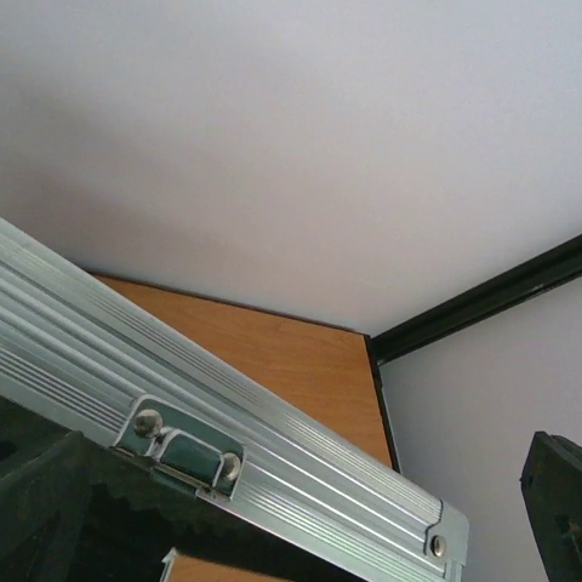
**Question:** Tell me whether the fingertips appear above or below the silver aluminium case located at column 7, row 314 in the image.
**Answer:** below

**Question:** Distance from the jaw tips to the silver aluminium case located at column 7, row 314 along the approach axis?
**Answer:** 0.012 m

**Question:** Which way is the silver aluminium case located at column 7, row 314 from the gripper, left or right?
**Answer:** left

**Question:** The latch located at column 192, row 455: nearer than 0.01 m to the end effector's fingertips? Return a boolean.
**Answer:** false

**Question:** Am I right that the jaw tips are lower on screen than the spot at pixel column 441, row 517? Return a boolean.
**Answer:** false

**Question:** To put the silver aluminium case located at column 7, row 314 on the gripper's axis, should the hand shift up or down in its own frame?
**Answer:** up

